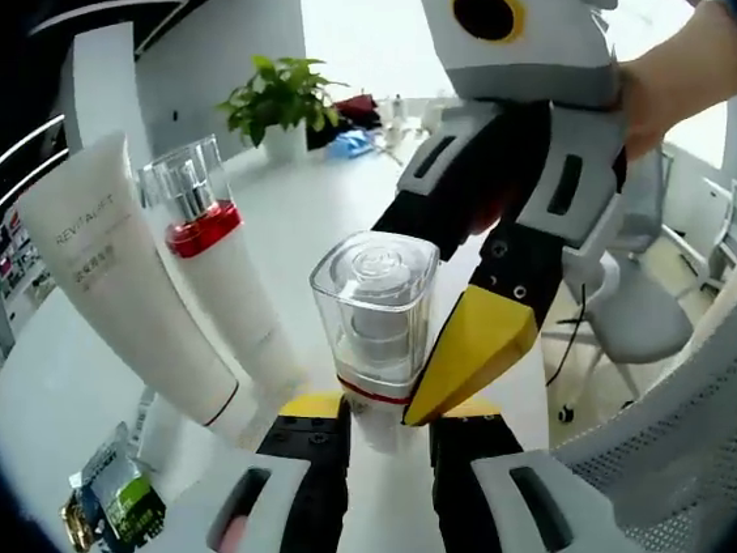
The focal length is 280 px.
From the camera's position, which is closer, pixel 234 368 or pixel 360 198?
pixel 234 368

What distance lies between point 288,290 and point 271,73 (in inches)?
30.15

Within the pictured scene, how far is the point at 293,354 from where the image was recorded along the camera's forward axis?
0.604 feet

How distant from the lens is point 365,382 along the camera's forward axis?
81 millimetres

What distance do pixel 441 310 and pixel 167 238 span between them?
0.658ft

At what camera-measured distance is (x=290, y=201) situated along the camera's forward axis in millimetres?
478

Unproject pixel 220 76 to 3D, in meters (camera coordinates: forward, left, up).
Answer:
(1.747, 1.374, 1.795)

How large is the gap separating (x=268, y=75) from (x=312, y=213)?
60.6 centimetres

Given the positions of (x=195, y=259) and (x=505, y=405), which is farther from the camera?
(x=505, y=405)

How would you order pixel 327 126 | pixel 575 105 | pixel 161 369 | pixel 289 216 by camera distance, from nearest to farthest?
pixel 575 105, pixel 161 369, pixel 289 216, pixel 327 126

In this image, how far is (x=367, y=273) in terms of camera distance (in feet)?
0.22

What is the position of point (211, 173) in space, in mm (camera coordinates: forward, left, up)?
(109, 75, 48)

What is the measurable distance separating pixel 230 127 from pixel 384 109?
2.857 feet

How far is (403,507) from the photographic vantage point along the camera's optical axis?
0.11 meters

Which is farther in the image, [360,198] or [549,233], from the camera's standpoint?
[360,198]

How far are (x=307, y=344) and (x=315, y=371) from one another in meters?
0.03

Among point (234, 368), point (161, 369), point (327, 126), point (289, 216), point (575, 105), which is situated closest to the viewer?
point (575, 105)

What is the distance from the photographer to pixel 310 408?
9.3 cm

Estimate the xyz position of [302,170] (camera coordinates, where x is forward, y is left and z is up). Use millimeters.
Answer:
(660, 171, 270)

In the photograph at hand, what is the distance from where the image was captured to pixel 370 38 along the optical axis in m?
1.48

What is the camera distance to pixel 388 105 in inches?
50.12

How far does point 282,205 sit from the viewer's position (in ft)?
1.54
